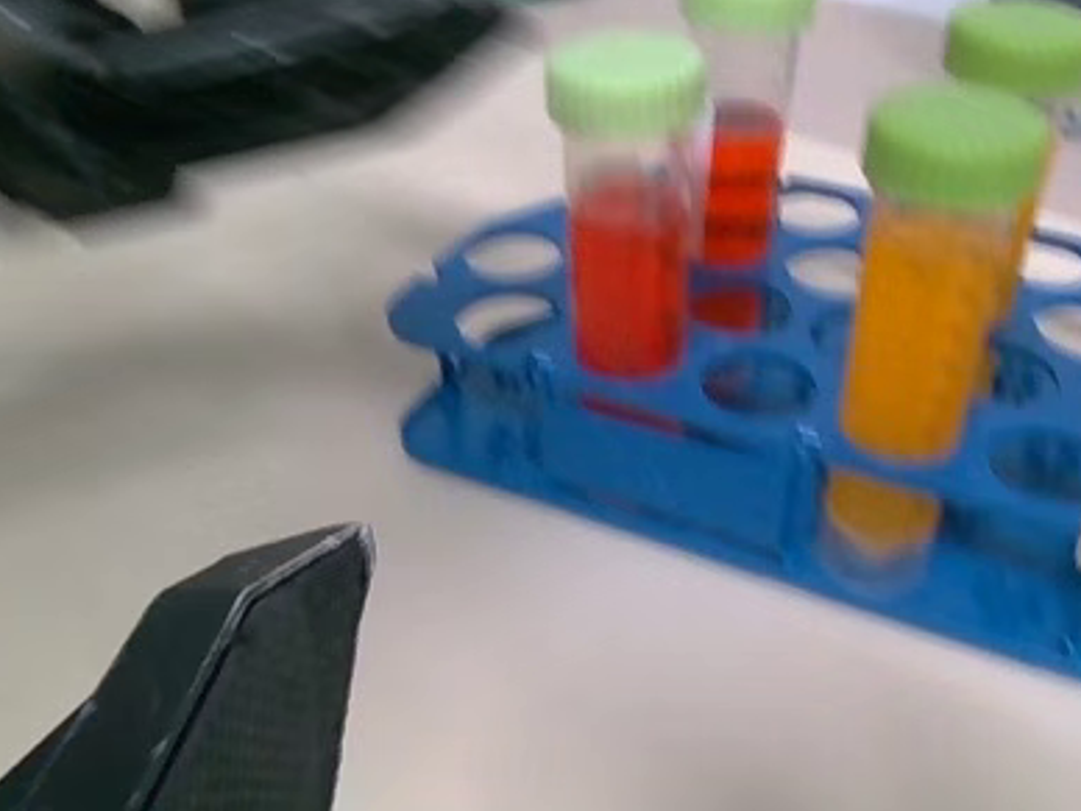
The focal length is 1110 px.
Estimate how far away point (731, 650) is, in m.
0.259
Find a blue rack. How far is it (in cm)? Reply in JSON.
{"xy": [703, 458], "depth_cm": 26.5}
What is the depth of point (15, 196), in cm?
20.1
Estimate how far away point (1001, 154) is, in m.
0.207
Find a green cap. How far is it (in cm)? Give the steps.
Location: (962, 149)
Edges: (869, 136), (1043, 156)
Size in pixels = sqrt((1043 - 869)^2 + (156 - 136)^2) = 175 px
Physical size ≈ 3.3 cm
Distance from the camera = focal length * physical size / size in pixels = 1110 * 3.3 / 175 = 20.9 cm
